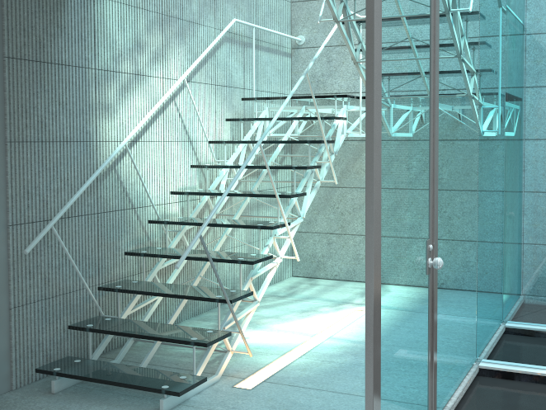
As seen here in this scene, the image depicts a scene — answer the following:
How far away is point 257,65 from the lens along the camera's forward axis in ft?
19.1

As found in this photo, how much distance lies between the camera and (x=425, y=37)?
286cm

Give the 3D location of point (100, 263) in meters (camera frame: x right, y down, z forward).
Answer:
(-0.98, 0.33, 4.18)

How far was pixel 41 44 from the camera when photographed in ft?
12.1

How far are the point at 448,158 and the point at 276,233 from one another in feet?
4.36

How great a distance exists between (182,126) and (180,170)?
11.5 inches

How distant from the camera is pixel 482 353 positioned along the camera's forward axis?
399cm

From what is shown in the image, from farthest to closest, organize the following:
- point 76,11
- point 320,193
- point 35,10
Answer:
point 320,193
point 76,11
point 35,10

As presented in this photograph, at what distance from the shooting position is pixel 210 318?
5.06 metres

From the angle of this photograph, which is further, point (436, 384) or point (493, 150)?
point (493, 150)

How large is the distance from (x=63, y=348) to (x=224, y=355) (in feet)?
2.87

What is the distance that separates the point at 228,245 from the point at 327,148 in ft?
4.17

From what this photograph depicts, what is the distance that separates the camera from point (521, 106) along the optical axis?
12.4ft

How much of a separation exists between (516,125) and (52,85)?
7.97 ft

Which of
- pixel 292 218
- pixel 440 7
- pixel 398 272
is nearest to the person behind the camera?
pixel 398 272

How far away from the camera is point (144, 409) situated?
132 inches

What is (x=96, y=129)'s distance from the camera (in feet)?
13.5

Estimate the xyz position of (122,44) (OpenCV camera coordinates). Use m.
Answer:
(-0.88, -0.94, 4.28)

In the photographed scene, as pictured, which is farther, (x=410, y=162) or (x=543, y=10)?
(x=543, y=10)

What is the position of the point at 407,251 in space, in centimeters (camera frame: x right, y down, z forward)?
(50, 17, 271)

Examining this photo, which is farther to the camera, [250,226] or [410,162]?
[250,226]

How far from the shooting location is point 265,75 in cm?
596

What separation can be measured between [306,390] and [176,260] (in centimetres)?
130
